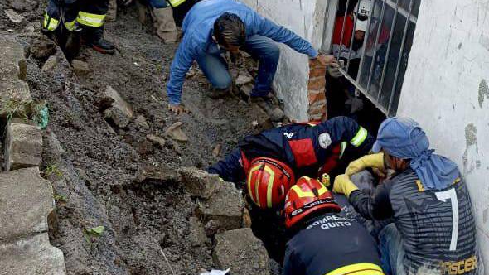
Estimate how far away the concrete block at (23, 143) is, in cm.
306.1
